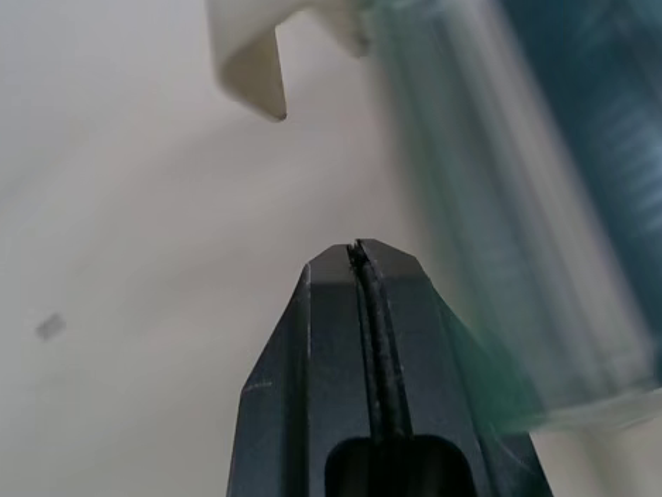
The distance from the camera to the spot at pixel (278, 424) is 62 millimeters.
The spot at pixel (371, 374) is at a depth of 67 millimeters.
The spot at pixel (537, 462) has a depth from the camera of 64 millimeters.
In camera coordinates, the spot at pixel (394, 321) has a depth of 69 millimeters.
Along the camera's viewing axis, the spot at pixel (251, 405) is 65 millimeters out.
